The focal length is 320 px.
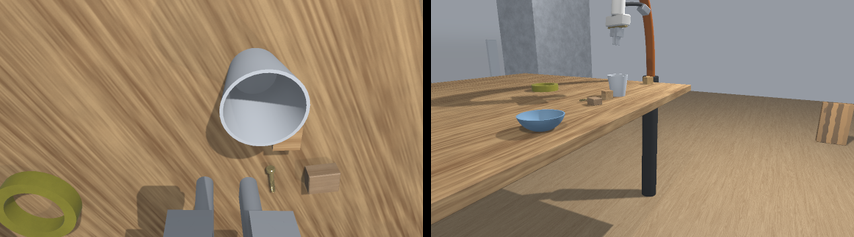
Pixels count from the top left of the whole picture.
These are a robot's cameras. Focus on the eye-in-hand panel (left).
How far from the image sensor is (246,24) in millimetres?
307

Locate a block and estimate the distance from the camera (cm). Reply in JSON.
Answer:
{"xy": [322, 178], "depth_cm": 39.0}

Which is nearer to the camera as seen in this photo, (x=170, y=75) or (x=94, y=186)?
(x=170, y=75)

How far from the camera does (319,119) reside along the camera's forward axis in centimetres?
36.8

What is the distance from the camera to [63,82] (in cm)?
33.9

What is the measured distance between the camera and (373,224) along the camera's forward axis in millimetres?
470

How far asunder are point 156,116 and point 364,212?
32.6cm

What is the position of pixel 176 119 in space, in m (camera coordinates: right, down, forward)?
(-0.040, 0.001, 0.366)

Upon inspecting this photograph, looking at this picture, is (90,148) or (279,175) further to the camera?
(279,175)

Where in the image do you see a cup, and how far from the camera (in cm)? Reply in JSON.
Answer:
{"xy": [262, 100], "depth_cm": 33.4}

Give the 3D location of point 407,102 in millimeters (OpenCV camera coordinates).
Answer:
(219, -18, 356)

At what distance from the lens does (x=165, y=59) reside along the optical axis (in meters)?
0.33

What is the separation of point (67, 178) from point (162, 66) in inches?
8.16

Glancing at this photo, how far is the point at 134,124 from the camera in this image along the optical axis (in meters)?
0.37

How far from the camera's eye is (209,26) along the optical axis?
12.12 inches

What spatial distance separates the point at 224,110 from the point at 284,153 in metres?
0.15

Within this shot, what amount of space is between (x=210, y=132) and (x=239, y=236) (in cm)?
19.8

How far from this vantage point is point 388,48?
32.2cm

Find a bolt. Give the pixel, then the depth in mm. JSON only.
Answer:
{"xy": [271, 172], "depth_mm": 397}

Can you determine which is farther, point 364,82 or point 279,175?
point 279,175
